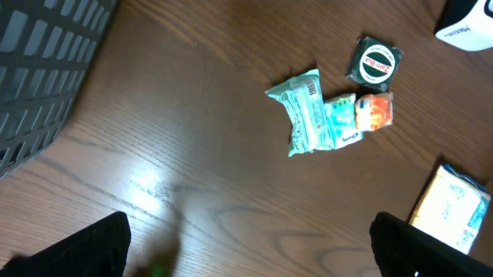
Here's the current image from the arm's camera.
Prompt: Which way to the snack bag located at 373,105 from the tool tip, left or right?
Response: right

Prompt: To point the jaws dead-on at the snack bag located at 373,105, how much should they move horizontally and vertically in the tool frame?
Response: 17.8 cm right, then 4.0 cm down

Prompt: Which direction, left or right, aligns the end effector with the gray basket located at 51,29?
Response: left

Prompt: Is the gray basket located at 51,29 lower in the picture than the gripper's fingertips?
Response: no

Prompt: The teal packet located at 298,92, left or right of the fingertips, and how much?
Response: 7.0 cm right

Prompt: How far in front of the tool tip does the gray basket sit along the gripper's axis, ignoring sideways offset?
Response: around 14.8 cm

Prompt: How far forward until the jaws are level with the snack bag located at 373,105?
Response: around 26.8 cm

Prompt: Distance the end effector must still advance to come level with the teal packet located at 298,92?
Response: around 27.0 cm

